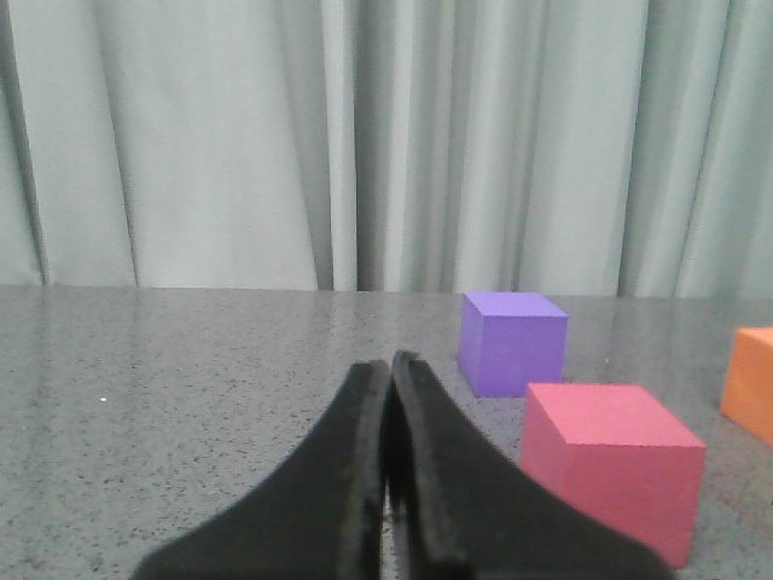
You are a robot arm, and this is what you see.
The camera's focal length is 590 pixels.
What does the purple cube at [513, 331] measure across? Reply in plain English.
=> Probably around 8.1cm.
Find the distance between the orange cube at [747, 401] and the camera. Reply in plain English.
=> The orange cube at [747, 401] sits about 39.0cm away.
